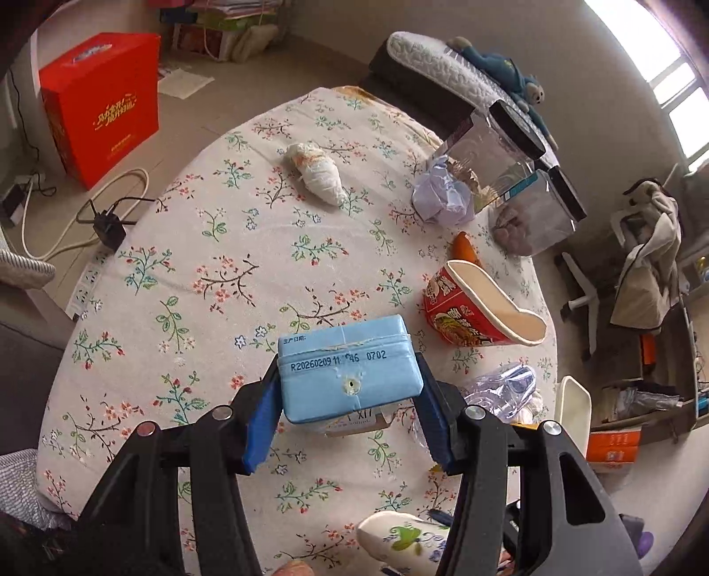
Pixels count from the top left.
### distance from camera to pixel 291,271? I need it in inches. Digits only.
9.1

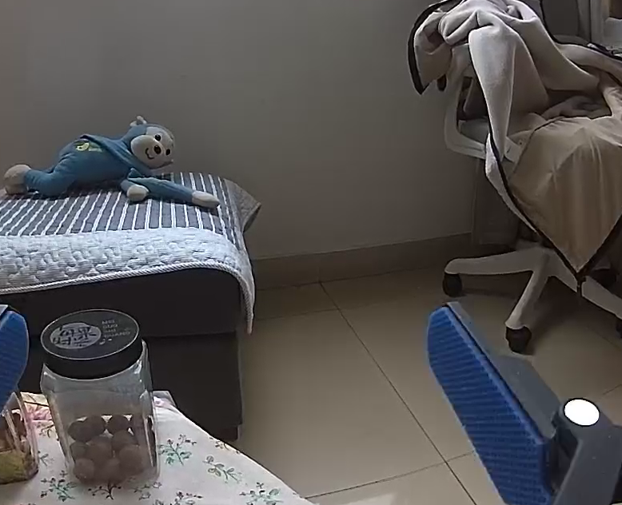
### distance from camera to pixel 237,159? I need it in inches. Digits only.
49.9

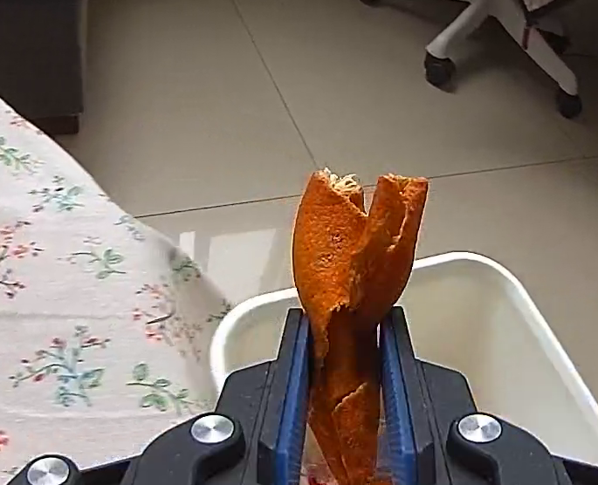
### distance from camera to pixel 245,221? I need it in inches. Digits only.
27.4

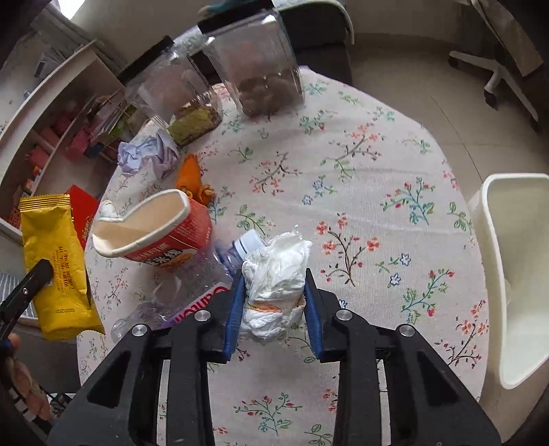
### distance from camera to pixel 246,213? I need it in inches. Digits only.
8.1

